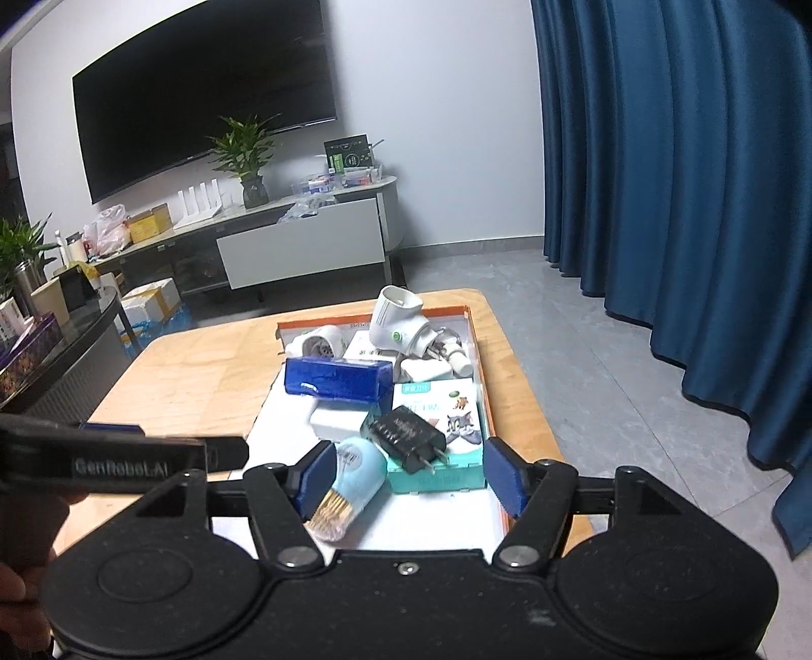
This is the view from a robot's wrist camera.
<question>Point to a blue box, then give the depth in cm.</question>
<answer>338,378, 30 centimetres</answer>
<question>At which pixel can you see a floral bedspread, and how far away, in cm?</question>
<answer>I can't answer that: there isn't a floral bedspread in the photo.</answer>
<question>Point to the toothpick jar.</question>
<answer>350,483</answer>
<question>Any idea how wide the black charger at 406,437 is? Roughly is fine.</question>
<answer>About 5 centimetres.</answer>
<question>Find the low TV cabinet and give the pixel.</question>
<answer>305,244</answer>
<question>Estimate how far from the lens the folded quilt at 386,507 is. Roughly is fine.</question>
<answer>I don't see a folded quilt.</answer>
